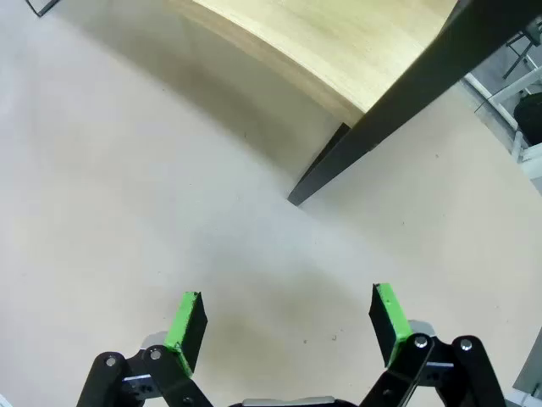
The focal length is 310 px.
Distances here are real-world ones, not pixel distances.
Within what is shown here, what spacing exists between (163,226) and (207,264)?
4.9 cm

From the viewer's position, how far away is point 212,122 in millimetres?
260

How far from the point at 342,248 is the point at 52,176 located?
284 mm

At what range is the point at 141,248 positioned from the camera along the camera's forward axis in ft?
0.798

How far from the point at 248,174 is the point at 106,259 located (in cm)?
14.5

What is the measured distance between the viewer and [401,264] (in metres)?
0.235

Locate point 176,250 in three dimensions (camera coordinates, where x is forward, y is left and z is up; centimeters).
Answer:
(24.2, 7.1, -3.1)

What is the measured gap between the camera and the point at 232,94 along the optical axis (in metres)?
0.263

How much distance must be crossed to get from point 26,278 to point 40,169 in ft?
0.376

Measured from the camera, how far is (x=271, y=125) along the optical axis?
25.6 centimetres

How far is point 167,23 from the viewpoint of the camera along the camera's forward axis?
0.932ft

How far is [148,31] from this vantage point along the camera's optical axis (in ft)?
0.930

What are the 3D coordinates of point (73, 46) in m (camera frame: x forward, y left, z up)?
(0.289, 0.237, 0.206)

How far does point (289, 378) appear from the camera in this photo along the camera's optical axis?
22.3cm

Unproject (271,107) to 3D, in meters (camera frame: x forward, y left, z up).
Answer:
(0.260, -0.006, 0.092)

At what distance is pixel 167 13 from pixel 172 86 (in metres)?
0.109

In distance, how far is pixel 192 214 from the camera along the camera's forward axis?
24.7 centimetres

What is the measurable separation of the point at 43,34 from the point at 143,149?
0.288 meters
